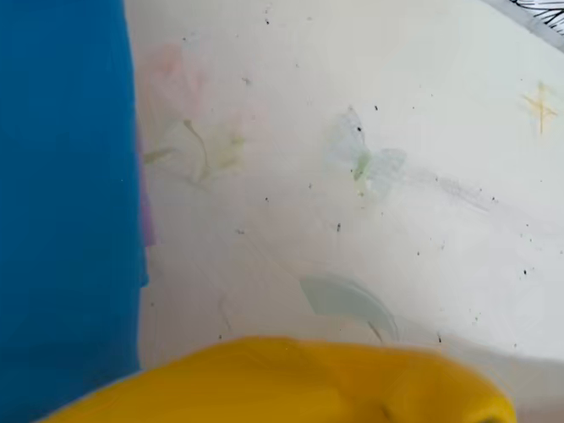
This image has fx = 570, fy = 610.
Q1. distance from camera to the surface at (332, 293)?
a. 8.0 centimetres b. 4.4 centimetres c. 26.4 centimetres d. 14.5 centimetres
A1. c. 26.4 centimetres

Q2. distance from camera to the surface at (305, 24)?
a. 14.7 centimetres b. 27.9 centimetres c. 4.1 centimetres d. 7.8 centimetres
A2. b. 27.9 centimetres

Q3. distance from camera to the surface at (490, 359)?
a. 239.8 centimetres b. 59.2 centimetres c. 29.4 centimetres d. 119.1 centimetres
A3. c. 29.4 centimetres

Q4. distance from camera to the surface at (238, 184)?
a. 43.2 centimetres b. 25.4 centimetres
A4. b. 25.4 centimetres

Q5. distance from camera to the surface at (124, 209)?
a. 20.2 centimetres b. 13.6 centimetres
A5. a. 20.2 centimetres

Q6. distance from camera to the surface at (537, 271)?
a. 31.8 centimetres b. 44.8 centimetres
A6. a. 31.8 centimetres

